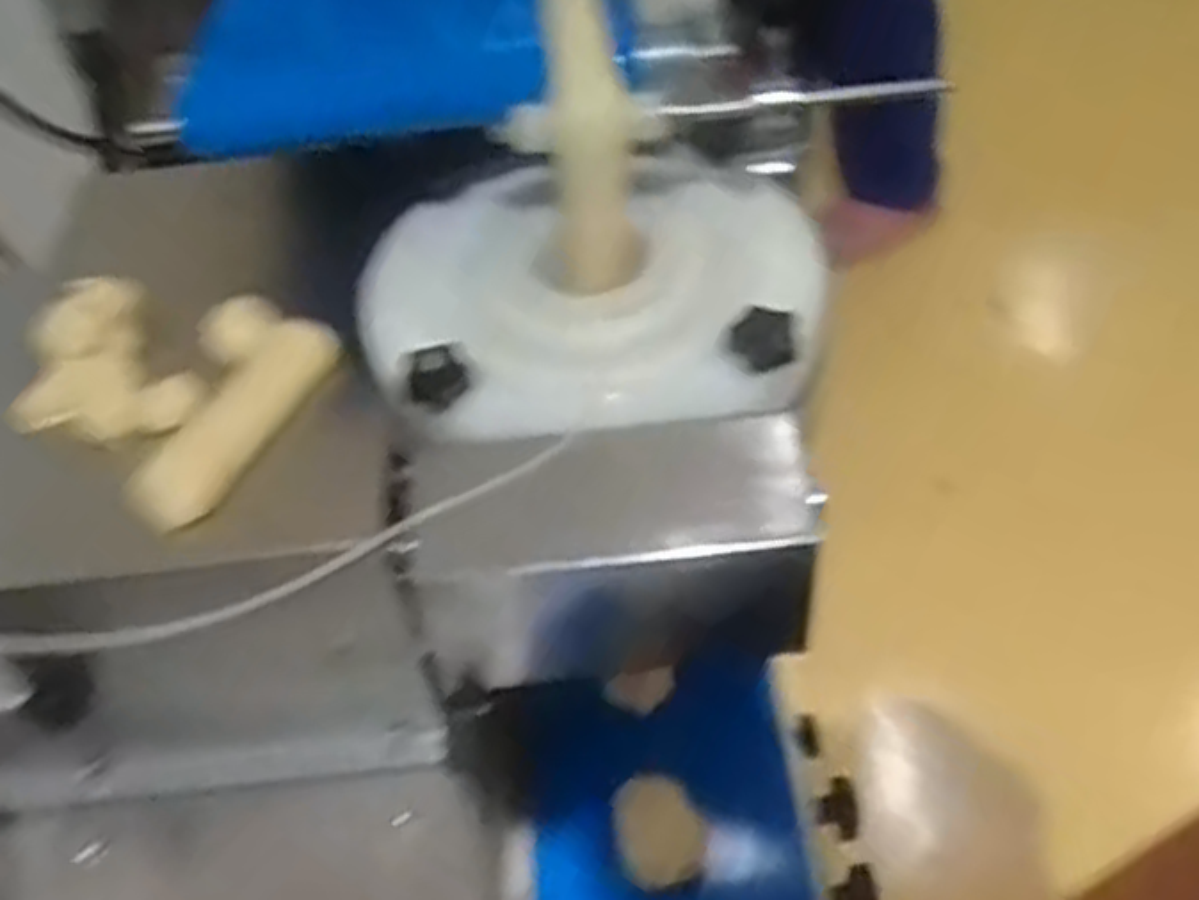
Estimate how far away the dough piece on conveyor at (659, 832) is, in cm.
68.7
